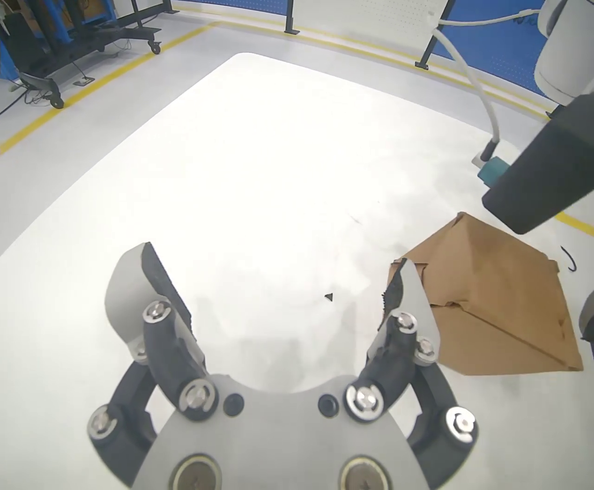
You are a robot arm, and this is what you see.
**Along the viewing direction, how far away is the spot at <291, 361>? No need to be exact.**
16 cm

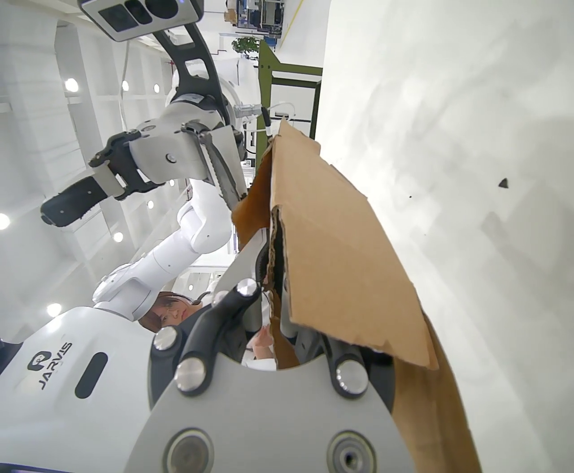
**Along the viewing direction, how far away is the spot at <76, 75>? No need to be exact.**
352 cm

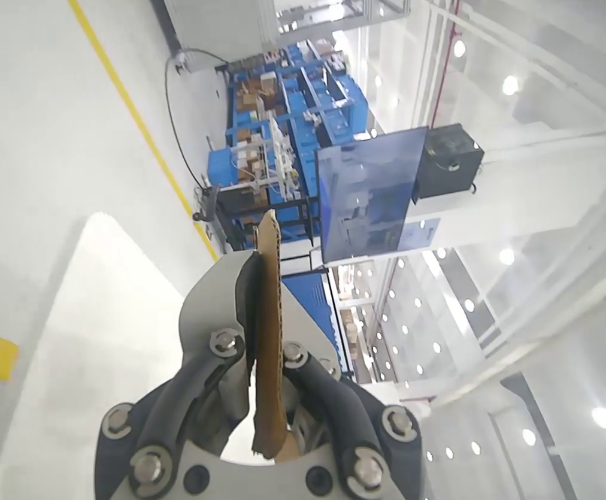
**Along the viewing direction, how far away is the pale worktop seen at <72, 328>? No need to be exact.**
18 cm

